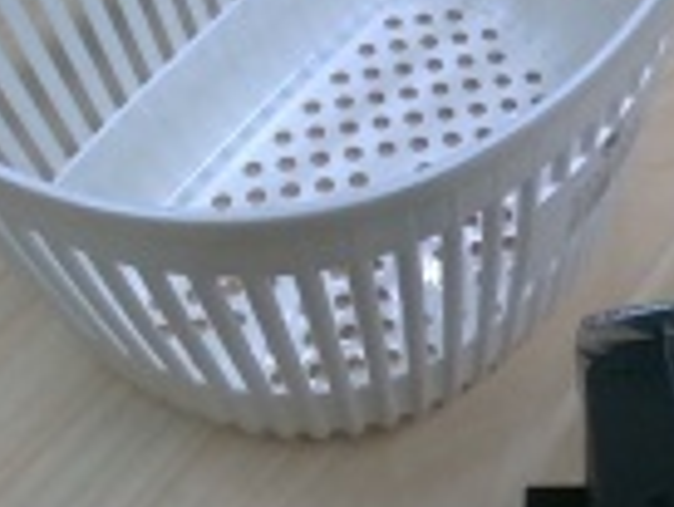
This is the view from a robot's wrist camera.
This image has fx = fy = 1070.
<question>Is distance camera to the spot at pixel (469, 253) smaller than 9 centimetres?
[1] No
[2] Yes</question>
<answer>1</answer>
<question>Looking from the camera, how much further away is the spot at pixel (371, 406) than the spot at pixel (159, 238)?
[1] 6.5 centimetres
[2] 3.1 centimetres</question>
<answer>1</answer>
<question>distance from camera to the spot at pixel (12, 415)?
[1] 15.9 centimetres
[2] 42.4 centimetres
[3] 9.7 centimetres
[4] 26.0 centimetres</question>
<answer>4</answer>
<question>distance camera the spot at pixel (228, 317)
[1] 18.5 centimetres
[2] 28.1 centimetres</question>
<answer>1</answer>
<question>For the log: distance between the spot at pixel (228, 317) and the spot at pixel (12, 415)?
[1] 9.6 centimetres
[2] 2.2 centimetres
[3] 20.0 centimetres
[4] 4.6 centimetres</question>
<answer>1</answer>
